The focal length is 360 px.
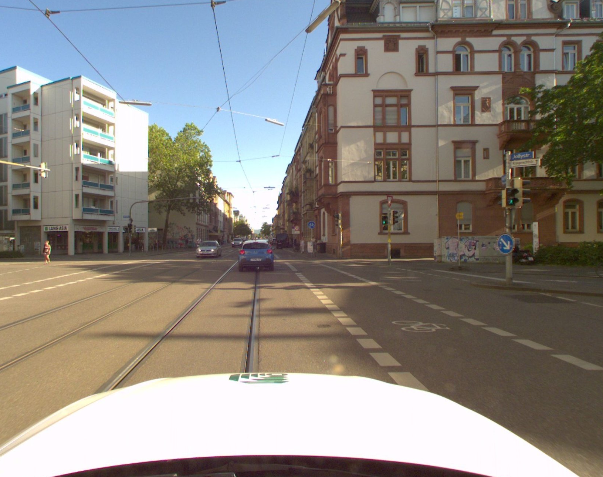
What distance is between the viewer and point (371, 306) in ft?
26.8

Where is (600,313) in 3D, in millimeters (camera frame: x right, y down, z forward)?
(5904, 1484, 8138)

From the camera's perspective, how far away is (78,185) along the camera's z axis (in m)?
33.9

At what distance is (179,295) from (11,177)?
39.2m

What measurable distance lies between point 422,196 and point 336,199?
6128mm

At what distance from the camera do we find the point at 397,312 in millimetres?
7580

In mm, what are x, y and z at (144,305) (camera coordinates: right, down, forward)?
(-3672, 1540, 7884)

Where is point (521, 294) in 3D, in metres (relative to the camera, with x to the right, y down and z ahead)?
(5.65, 1.46, 10.34)

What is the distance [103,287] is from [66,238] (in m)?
34.3

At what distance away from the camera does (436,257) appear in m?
24.2

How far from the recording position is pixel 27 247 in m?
36.2

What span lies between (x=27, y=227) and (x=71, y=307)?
3814cm

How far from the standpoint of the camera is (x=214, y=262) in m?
23.5

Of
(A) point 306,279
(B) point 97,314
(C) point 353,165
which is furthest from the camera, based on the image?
(C) point 353,165

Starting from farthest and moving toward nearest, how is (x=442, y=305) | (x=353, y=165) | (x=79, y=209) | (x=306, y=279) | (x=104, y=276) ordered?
1. (x=79, y=209)
2. (x=353, y=165)
3. (x=104, y=276)
4. (x=306, y=279)
5. (x=442, y=305)

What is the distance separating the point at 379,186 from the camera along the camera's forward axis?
2748cm

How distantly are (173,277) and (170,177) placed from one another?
3907 centimetres

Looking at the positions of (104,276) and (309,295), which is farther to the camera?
(104,276)

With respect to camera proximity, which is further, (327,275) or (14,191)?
(14,191)

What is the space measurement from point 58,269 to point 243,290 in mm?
13382

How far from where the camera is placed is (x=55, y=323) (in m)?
6.06

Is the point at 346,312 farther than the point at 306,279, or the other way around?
the point at 306,279

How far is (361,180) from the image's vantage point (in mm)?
27330
